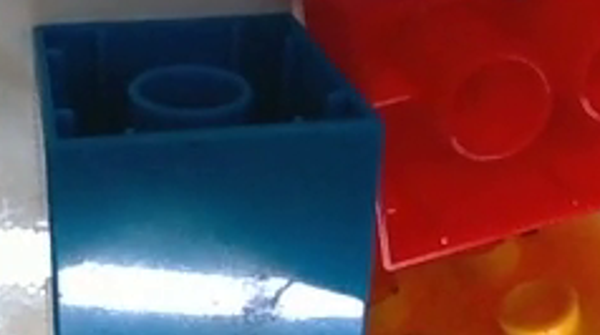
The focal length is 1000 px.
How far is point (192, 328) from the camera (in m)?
0.095
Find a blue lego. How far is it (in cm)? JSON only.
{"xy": [207, 142], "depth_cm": 8.9}
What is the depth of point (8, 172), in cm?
12.2
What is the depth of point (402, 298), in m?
0.124
